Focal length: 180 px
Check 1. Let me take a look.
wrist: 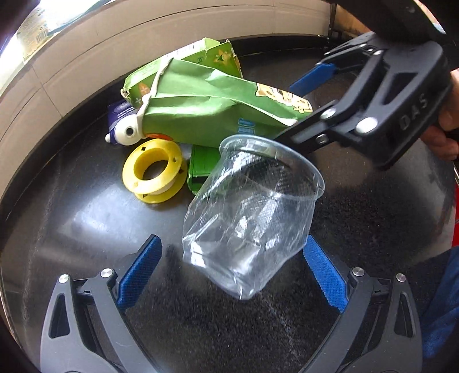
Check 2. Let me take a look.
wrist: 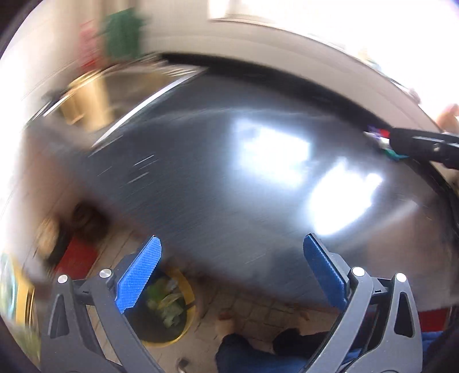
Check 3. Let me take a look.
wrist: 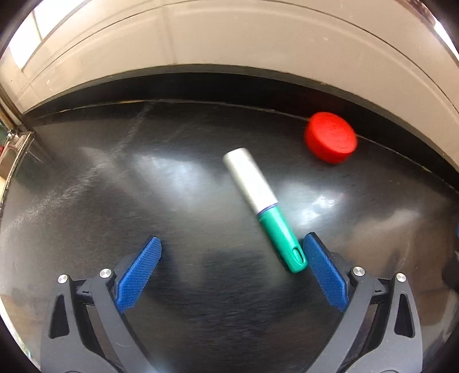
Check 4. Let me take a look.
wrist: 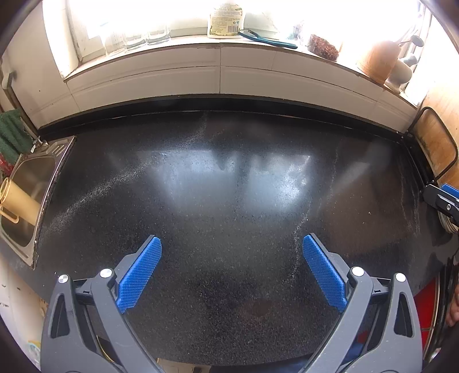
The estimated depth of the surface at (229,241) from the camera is 254 mm.
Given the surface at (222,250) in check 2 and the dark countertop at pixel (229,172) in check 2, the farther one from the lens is the dark countertop at pixel (229,172) in check 2.
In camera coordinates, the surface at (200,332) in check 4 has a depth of 182 mm.
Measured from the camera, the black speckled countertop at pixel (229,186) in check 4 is 300 mm away.
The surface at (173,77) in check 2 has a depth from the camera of 416 mm.
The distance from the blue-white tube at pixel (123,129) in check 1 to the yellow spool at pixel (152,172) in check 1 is 49 mm.
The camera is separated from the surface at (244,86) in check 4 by 358 mm.
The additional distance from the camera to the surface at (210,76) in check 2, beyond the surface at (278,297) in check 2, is 268 mm.
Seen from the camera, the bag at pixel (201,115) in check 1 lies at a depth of 99 mm.
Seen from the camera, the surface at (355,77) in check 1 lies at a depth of 256 mm.
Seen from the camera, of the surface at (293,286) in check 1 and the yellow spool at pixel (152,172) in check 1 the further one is the yellow spool at pixel (152,172) in check 1.
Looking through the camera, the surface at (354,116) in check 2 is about 406 mm away.
